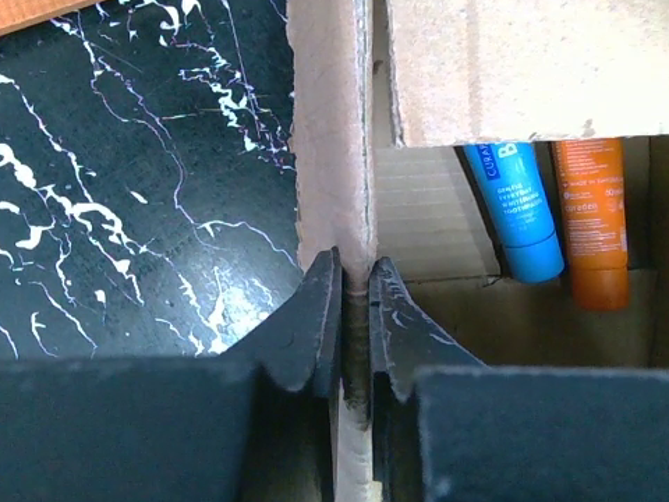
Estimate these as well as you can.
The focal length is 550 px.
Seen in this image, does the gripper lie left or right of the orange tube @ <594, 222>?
left

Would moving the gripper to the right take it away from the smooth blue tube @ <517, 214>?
Nope.

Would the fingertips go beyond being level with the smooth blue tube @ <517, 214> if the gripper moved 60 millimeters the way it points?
Nope.

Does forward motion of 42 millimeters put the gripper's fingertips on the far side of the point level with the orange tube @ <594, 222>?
Nope.

